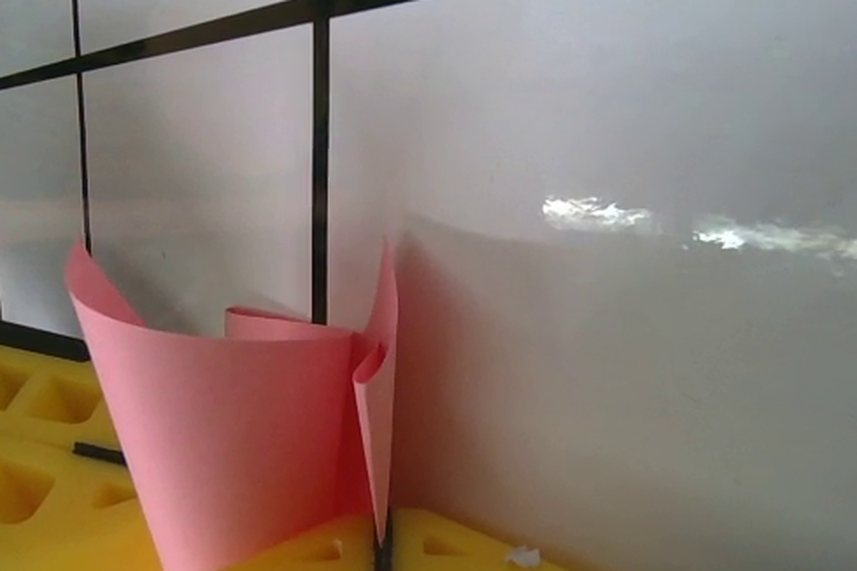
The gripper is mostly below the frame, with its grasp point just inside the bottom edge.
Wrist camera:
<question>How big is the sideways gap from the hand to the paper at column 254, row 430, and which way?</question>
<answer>Left 0.016 m.</answer>
